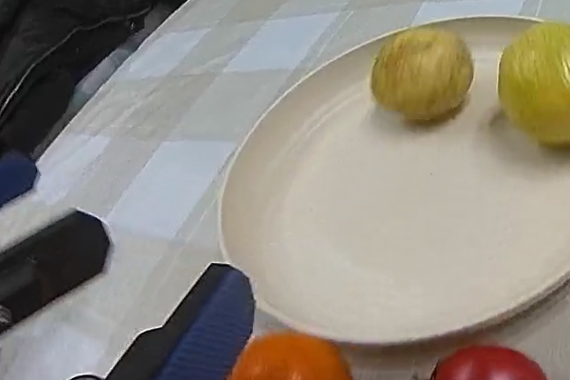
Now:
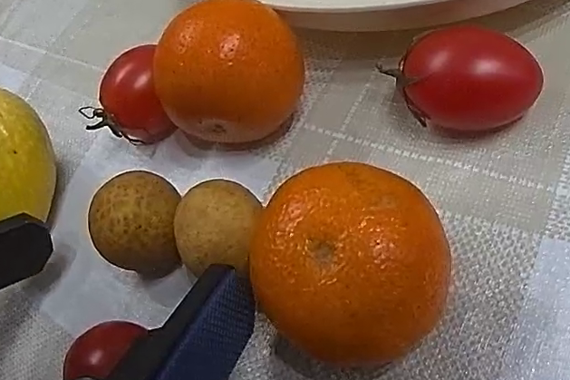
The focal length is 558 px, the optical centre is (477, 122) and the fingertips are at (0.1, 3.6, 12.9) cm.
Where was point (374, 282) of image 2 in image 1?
out of view
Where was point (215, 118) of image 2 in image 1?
out of view
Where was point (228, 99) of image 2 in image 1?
out of view
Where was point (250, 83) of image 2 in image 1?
out of view
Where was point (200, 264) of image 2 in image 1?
out of view
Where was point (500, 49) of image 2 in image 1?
[511, 362]
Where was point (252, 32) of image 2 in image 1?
[311, 366]
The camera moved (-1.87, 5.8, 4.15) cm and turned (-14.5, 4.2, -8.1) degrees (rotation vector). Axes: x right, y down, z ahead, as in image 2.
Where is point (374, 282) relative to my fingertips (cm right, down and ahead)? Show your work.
Match in image 1: out of view, so can't triangulate
Depth by eye ~ 10.4 cm
Right of the camera = (x - centre x) * depth / focal length = (374 - 477) * 10.4 / 558 = -1.9 cm
Down from the camera = (y - centre y) * depth / focal length = (282 - 122) * 10.4 / 558 = 3.0 cm
Offset = (right, down, depth) - fingertips = (-1.9, 3.0, 10.4) - (0.1, 3.6, 12.9) = (-2.0, -0.6, -2.5) cm
Between the fingers? maybe
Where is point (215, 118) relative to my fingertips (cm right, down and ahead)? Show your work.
Match in image 1: out of view, so can't triangulate
Depth by eye ~ 15.3 cm
Right of the camera ~ -7.8 cm
Down from the camera ~ -0.1 cm
Offset = (right, down, depth) - fingertips = (-7.8, -0.1, 15.3) - (0.1, 3.6, 12.9) = (-7.9, -3.7, 2.4) cm
Between the fingers? no
